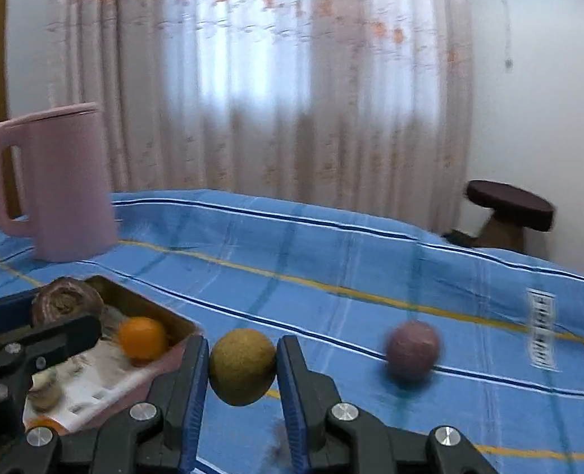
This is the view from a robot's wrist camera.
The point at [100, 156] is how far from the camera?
0.413 m or so.
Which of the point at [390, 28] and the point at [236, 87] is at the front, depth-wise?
Closer: the point at [236, 87]
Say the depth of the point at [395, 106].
It's about 1.679 m away.
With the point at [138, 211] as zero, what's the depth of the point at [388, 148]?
The point at [388, 148] is farther by 1.217 m.
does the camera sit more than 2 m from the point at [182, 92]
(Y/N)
N.
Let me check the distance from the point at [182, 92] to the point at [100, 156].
0.711 m
